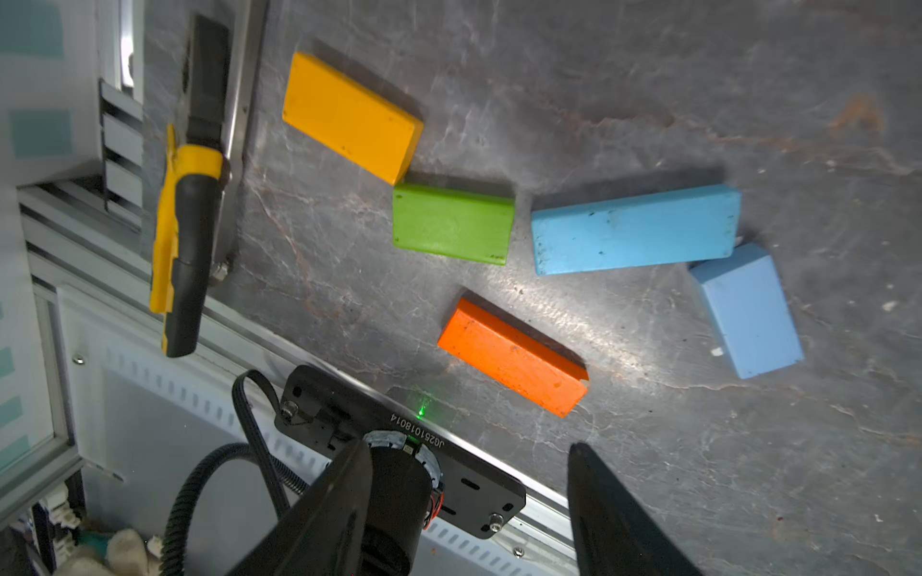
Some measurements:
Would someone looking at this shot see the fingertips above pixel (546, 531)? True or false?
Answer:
true
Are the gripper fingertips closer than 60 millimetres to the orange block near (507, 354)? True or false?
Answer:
false
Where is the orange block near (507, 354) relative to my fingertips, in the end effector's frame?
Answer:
right 25 millimetres; down 33 millimetres; forward 86 millimetres
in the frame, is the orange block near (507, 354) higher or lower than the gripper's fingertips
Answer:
higher
